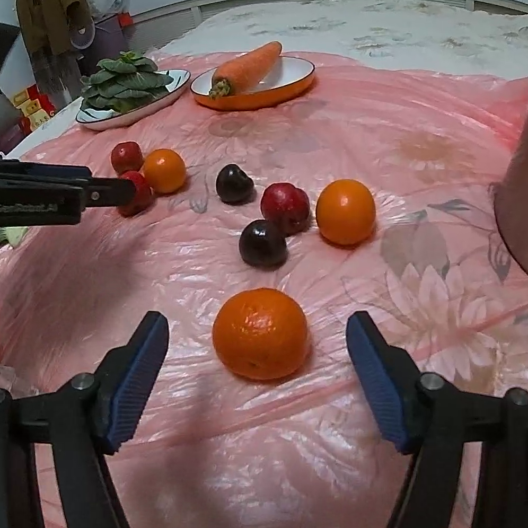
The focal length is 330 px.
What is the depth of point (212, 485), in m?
0.103
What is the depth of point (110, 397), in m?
0.068
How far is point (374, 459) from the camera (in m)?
0.102
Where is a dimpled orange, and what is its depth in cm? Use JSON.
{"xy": [260, 333], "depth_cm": 13.0}
